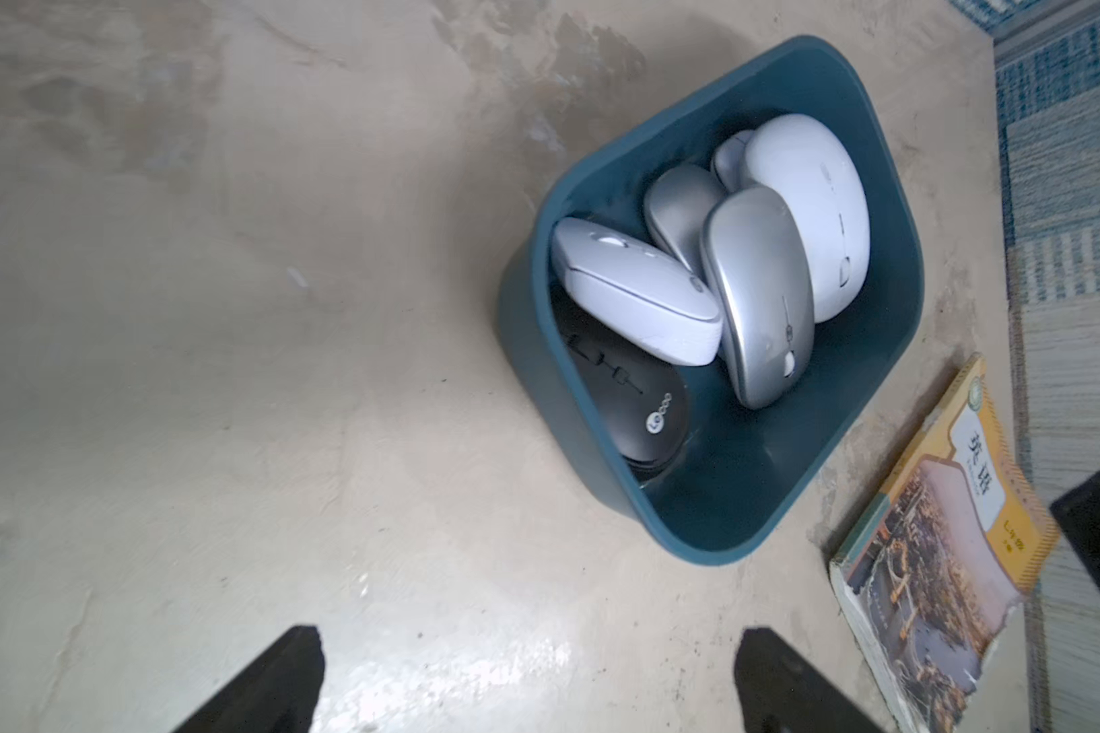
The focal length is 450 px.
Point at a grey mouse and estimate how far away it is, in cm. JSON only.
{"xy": [751, 245], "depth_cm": 21.8}
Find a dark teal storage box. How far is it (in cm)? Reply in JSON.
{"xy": [711, 509], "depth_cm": 21.7}
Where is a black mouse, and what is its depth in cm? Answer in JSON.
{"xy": [634, 382], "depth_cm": 20.6}
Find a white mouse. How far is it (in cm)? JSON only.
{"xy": [630, 284], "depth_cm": 18.9}
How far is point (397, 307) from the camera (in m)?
0.19
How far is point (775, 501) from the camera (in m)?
0.20
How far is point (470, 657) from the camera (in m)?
0.20
